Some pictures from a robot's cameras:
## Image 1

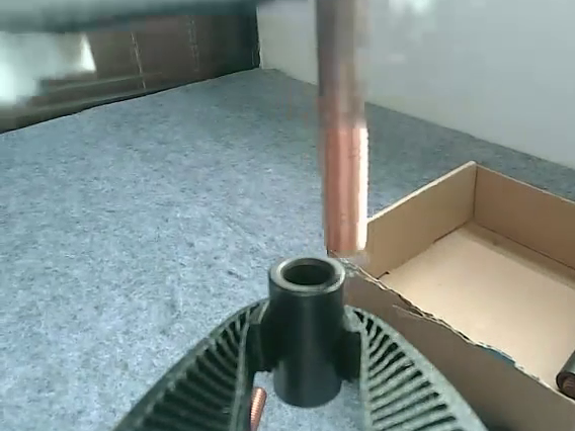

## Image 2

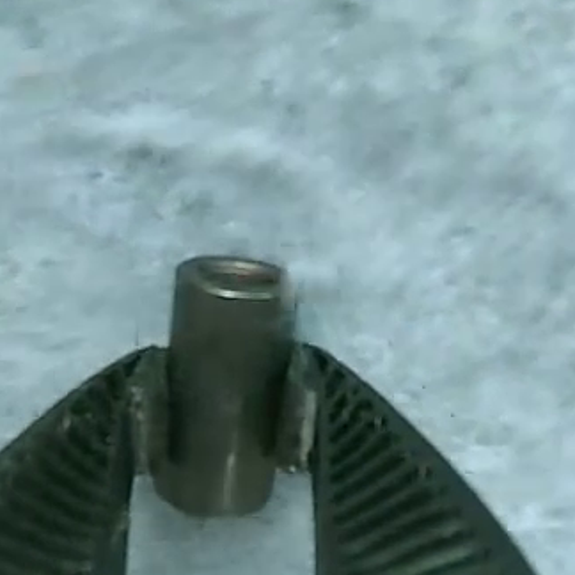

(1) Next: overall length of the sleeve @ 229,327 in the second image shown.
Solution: Estimated 1.5 inches.
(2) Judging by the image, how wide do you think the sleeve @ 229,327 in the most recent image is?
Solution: Around 1.0 inches, I'd say.
